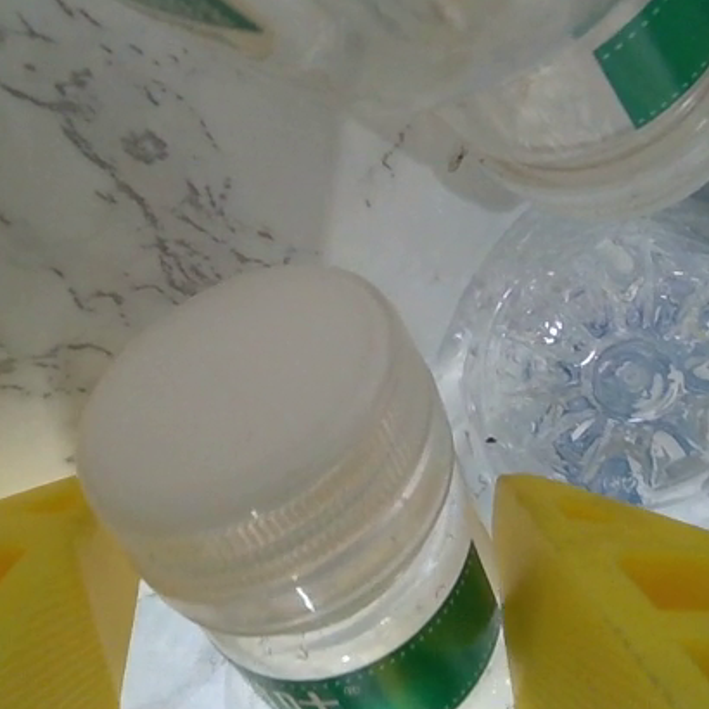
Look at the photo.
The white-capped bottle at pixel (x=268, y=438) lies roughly 3 centimetres from the fingertips.
